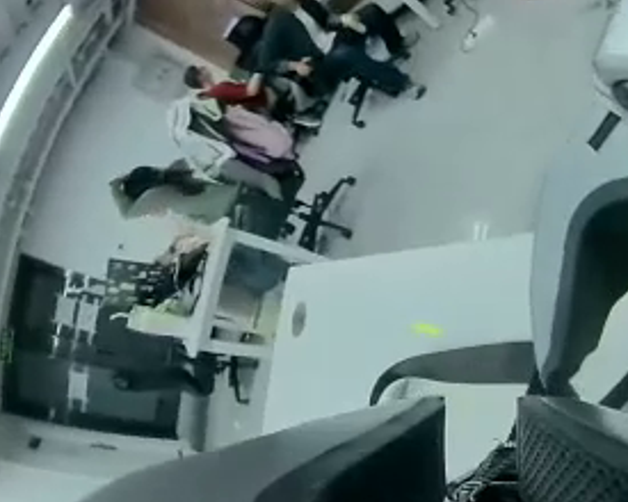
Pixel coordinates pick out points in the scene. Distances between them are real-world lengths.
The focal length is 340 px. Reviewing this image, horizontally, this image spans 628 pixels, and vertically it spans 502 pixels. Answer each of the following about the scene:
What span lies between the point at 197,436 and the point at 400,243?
3833 mm

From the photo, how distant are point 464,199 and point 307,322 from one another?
1.135m

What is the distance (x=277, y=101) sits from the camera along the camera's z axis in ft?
10.979

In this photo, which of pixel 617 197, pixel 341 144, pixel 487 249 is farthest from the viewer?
pixel 341 144

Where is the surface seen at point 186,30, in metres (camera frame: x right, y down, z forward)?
(-1.673, -2.459, 3.921)

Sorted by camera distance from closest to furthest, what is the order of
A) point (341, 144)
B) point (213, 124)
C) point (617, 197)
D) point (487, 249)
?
point (617, 197) → point (487, 249) → point (213, 124) → point (341, 144)

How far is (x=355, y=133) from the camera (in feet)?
8.612

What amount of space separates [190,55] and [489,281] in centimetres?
501.4

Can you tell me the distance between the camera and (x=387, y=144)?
218.1 centimetres

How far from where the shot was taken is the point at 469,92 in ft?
5.352

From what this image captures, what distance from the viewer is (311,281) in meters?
0.643

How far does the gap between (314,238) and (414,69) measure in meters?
1.368

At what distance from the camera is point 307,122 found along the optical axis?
340.6 centimetres

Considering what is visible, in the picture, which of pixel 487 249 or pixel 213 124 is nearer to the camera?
pixel 487 249

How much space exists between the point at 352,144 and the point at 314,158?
25.10 inches

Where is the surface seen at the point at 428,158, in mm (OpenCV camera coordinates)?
(588, -511, 1773)

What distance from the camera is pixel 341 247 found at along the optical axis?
7.475 ft

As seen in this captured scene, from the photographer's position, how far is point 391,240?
1.850 meters

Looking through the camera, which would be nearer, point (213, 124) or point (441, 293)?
point (441, 293)

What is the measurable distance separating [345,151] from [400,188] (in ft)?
2.870

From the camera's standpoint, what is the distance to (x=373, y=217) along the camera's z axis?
2.061 meters

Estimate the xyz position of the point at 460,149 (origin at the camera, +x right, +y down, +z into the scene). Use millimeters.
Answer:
(693, -521, 1571)
